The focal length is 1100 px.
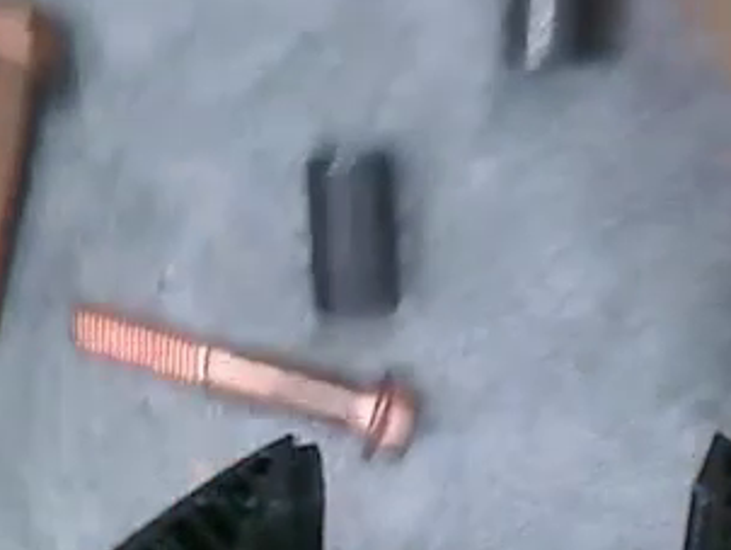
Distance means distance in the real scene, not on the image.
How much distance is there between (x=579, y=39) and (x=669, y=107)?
0.076 feet

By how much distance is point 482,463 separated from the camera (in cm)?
24.7

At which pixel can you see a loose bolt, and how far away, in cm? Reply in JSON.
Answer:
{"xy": [243, 379], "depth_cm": 23.4}

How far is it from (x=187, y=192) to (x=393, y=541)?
9.3 centimetres

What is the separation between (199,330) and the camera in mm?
239

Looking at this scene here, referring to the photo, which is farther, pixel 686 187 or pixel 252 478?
pixel 686 187

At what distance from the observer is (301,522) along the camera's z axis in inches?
4.78

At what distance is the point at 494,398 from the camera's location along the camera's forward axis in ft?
0.79

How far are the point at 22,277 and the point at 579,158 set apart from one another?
119mm

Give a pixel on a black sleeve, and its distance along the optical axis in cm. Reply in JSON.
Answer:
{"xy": [354, 228], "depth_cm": 22.4}

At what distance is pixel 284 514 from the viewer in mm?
119

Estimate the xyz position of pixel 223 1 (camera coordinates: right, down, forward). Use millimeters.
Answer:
(-28, -54, 220)

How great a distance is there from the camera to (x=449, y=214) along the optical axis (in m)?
0.23

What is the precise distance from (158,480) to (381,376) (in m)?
0.06

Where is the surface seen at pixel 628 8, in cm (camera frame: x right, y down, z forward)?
(5.2, -5.2, 21.8)

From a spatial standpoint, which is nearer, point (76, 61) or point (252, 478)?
point (252, 478)

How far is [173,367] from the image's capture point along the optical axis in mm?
235

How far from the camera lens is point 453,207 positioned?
0.23m
